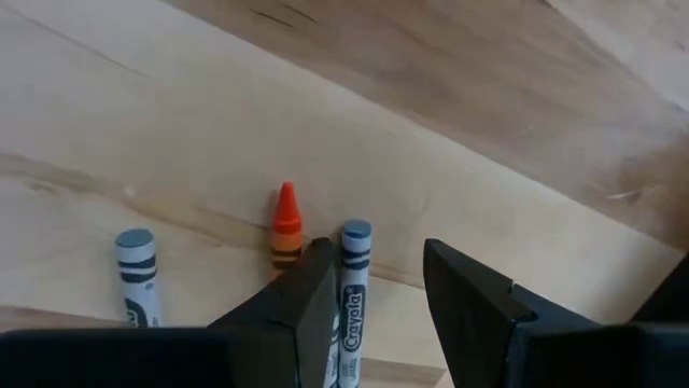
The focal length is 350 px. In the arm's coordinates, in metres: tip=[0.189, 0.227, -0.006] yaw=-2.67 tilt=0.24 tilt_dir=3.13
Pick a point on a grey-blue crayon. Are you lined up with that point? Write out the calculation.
Grey-blue crayon: pixel (353, 274)
Going straight down, the gripper lands at: (380, 242)
Offset right in the picture ≈ -0.010 m
Offset up in the picture ≈ -0.006 m
Picture right, in the arm's axes = (cos(yaw), sin(yaw)) = (cos(-2.67), sin(-2.67)) = (-0.891, -0.454)
Picture up, in the arm's axes = (-sin(yaw), cos(yaw)) = (0.454, -0.891)
Move = offset right * picture right + offset up * picture up = -0.010 * (-0.891, -0.454) + (-0.006) * (0.454, -0.891) = (0.006, 0.010) m
Goal = tip + move = (0.189, 0.227) + (0.006, 0.010) = (0.195, 0.237) m
Distance to move = sqrt(0.006^2 + 0.010^2) = 0.012 m
Lined up (within 0.02 m)? 0.012 < 0.02, so yes
